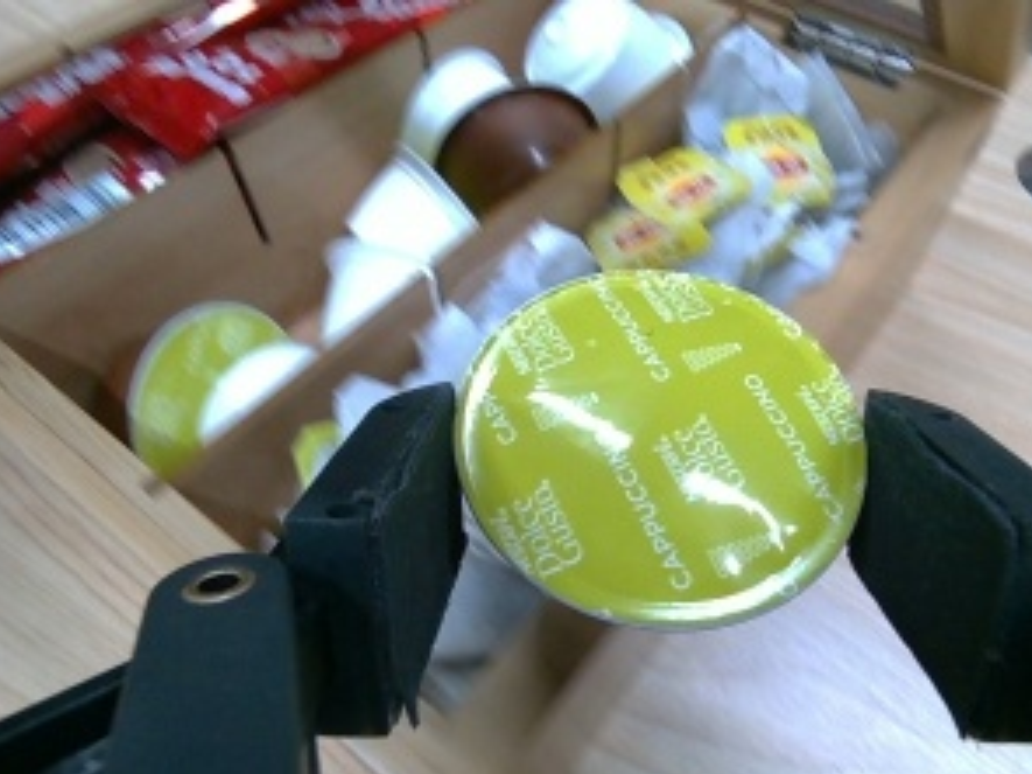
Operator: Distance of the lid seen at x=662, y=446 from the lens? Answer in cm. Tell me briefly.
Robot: 8.3 centimeters, roughly.
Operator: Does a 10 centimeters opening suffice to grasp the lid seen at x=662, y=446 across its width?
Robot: Yep
